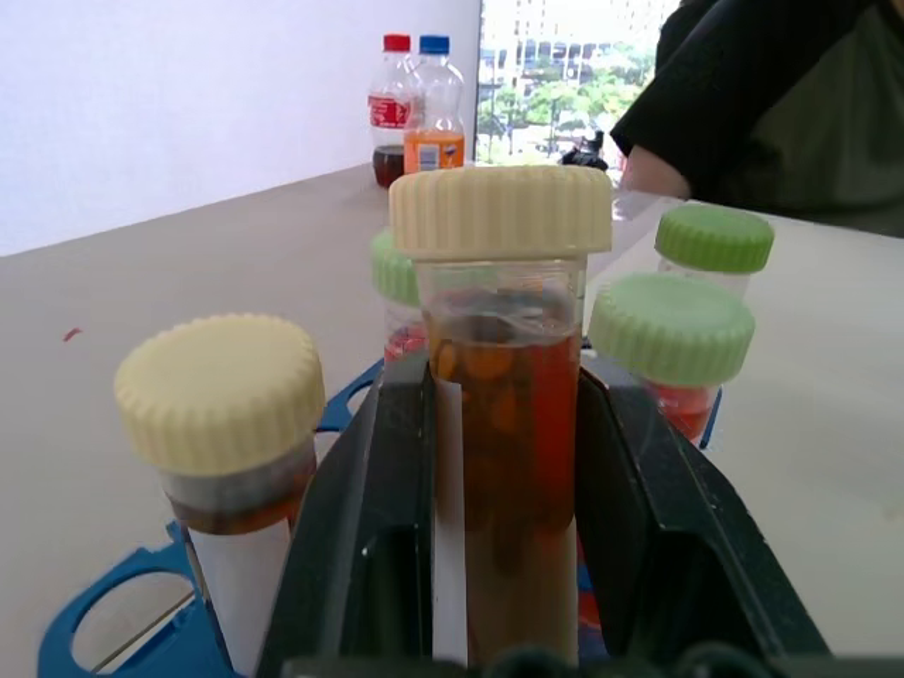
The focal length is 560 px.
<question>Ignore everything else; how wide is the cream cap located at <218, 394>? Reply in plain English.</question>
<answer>roughly 0.033 m</answer>
